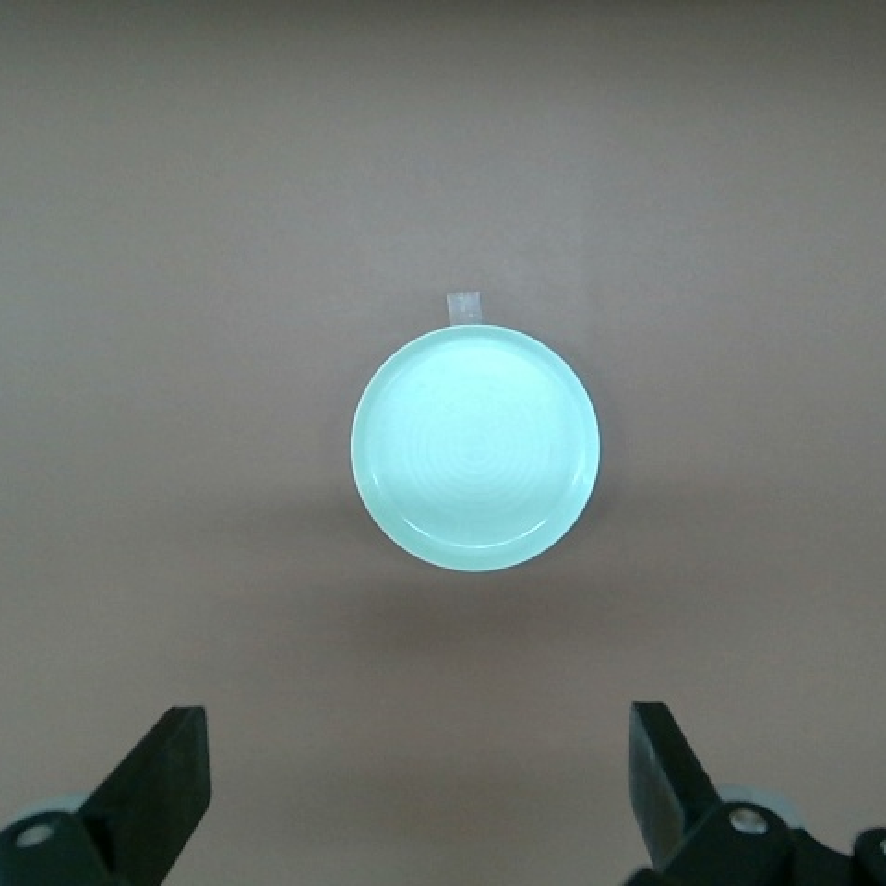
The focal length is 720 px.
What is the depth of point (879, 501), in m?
0.545
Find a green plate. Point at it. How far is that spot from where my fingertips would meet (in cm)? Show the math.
Where the fingertips would meet: pixel (420, 721), depth ≈ 16.4 cm
Green plate: pixel (473, 423), depth ≈ 54.3 cm
Forward = object depth - fingertip depth = 54.3 - 16.4 = 37.9 cm
Right of the fingertips ≈ 1.6 cm
Down from the fingertips ≈ -8.3 cm
Distance = √(forward² + right² + down²) = √(37.9² + 1.6² + (-8.3)²) = 38.8 cm
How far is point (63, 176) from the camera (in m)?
0.529
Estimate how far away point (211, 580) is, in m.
0.564
